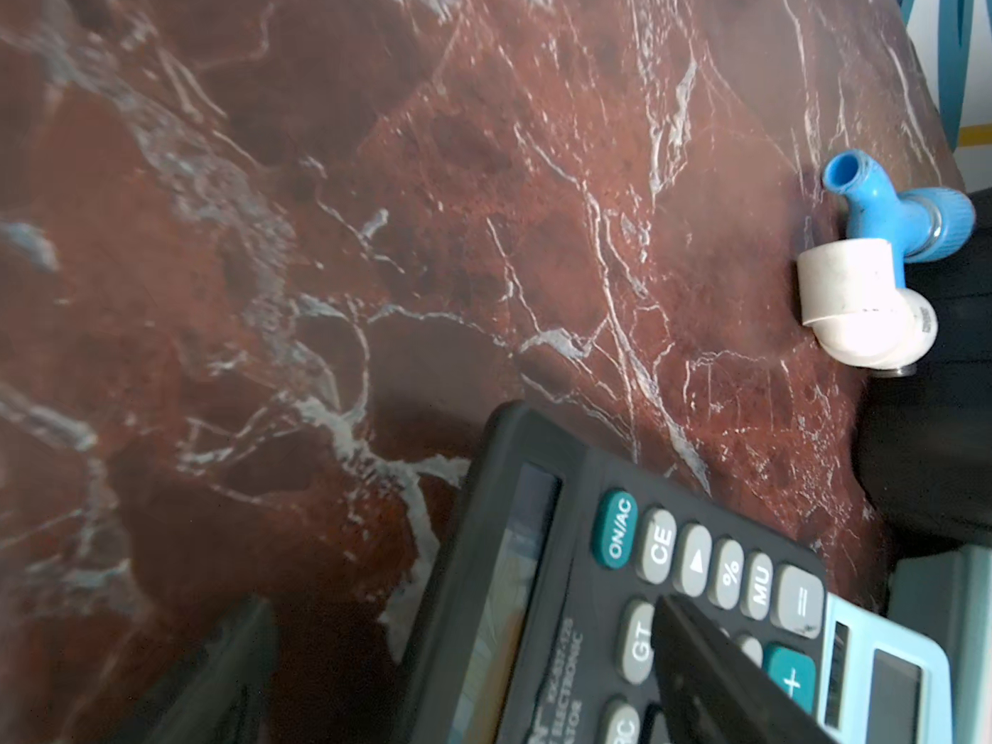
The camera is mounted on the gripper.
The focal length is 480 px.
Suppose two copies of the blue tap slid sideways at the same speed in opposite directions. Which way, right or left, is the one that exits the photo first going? right
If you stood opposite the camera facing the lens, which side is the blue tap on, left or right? left
